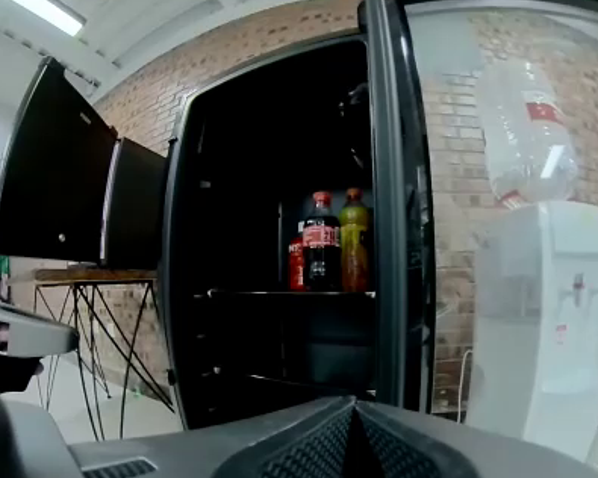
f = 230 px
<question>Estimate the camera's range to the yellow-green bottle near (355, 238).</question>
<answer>45.6 cm</answer>
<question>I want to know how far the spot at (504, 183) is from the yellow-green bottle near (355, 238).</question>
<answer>46.6 cm</answer>
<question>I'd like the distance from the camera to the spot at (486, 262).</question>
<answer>50.6 cm</answer>
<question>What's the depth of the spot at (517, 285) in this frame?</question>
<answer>35.9 cm</answer>
